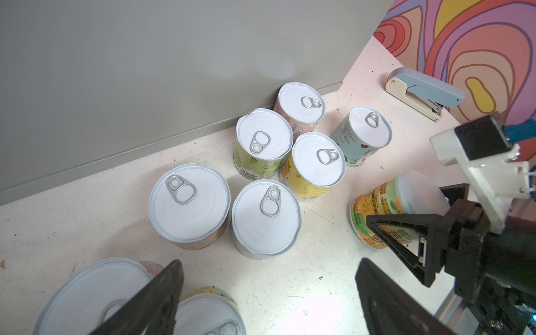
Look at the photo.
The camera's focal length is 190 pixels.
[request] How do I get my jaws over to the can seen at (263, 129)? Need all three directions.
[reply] left 0.6 centimeters, then up 1.6 centimeters, then forward 17.5 centimeters
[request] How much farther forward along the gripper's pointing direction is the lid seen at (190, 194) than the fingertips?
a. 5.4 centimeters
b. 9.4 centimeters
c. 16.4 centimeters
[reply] b
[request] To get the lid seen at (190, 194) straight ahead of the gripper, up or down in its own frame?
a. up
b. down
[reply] b
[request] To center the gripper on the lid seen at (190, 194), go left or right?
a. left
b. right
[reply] a
